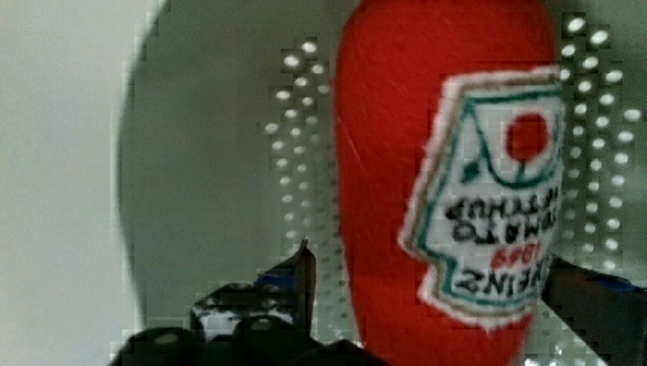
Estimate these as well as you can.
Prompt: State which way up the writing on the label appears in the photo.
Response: Upside down

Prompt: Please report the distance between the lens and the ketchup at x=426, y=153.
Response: Approximately 130 millimetres.

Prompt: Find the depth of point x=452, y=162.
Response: Estimated at 129 millimetres.

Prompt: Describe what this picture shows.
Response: A soft, fuzzy red toy ketchup bottle with a white label is seen close up against a pale, rounded surface full of small holes, with dark gripper parts at the bottom edge.

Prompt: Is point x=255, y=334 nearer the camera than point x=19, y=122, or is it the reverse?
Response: Point x=255, y=334 is in front.

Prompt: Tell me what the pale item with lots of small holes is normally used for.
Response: It looks like a colander, which is normally used for draining water from food.

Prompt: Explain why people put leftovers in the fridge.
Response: The cold slows the growth of germs, so the food stays safe to eat for longer.

